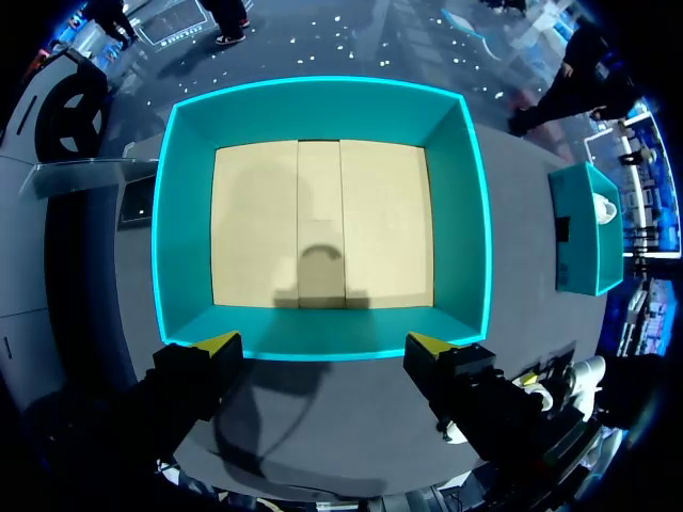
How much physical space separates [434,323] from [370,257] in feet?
0.44

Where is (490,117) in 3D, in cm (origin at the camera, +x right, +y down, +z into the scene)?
(95.1, -83.9, 93.6)

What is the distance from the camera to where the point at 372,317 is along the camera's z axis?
0.962 feet

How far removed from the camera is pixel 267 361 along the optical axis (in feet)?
1.10

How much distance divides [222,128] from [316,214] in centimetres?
19.7

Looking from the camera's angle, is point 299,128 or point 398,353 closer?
point 398,353

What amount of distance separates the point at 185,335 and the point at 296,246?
19.7 centimetres

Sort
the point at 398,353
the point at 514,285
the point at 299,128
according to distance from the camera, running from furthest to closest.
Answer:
1. the point at 514,285
2. the point at 299,128
3. the point at 398,353

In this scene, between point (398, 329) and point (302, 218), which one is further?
point (302, 218)

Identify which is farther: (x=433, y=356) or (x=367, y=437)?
(x=367, y=437)

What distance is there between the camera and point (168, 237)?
8.37 inches

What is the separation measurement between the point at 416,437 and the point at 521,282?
402 mm

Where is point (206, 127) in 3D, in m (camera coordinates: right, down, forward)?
(-0.184, -0.185, 0.249)

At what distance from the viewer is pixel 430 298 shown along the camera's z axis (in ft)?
1.10

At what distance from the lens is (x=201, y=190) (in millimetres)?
287

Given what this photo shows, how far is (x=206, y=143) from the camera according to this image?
0.927 feet

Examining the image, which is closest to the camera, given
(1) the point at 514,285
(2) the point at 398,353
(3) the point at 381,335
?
(2) the point at 398,353

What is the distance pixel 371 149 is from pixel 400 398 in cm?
43.6

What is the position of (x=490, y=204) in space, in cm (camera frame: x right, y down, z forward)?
(29.3, -9.6, 34.4)

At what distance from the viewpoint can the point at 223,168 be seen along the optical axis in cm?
32.0

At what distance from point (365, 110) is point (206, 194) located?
264mm

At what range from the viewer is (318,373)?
33.8 cm

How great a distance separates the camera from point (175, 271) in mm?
228
